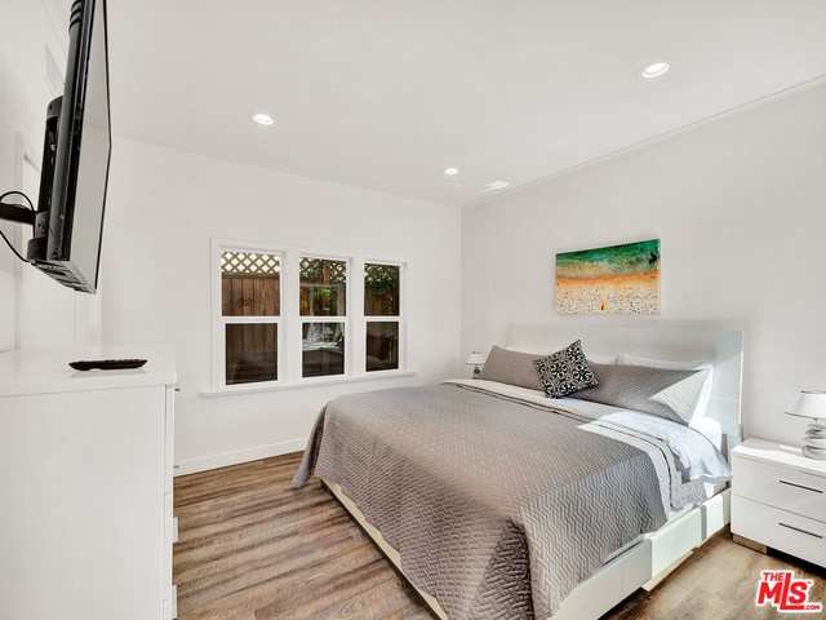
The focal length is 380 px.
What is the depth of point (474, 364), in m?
4.211
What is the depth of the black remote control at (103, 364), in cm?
97.2
